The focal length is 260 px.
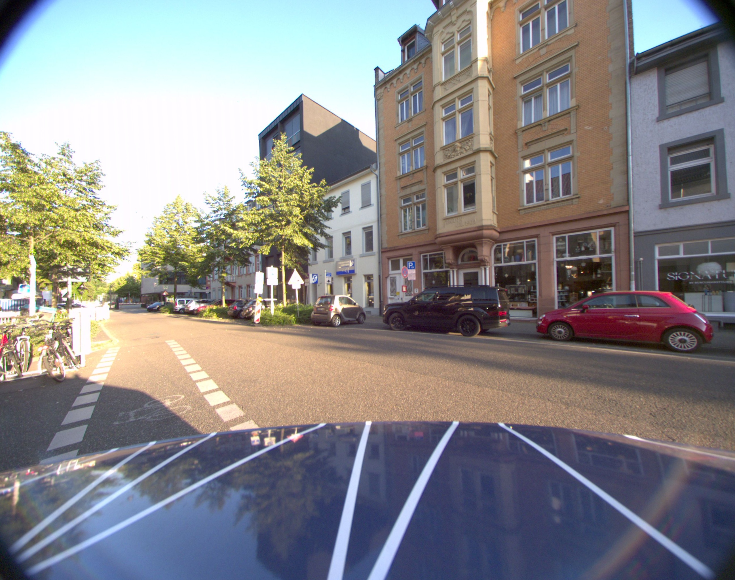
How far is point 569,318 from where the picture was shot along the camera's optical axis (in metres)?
7.50

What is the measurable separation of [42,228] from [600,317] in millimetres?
16597

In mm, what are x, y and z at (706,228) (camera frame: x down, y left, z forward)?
(-2067, -10899, 8326)

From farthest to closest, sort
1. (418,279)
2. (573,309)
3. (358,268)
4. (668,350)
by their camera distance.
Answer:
(358,268) → (418,279) → (573,309) → (668,350)

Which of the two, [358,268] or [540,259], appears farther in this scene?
[358,268]

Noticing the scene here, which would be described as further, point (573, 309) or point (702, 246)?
point (702, 246)

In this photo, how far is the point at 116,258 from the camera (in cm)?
1640

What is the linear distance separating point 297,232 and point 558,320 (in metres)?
13.8

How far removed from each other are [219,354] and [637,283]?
47.0 feet

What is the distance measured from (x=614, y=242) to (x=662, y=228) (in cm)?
126

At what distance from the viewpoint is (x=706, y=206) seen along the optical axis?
8.35 metres

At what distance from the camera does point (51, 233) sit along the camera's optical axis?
8.08 m

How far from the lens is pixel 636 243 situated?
943cm

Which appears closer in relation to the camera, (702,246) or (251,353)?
(251,353)

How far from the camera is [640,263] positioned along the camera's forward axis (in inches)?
367

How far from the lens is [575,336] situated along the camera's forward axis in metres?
7.40

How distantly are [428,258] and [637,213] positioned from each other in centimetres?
872

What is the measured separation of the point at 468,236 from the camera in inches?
481

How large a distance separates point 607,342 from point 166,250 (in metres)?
38.8

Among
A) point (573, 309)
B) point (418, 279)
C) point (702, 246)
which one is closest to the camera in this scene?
point (573, 309)

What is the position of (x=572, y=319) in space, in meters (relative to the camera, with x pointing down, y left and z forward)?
(0.77, -5.88, 7.47)

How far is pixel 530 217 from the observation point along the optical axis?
458 inches

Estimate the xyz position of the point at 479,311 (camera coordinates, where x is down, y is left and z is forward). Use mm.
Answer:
(595, -3611, 8406)
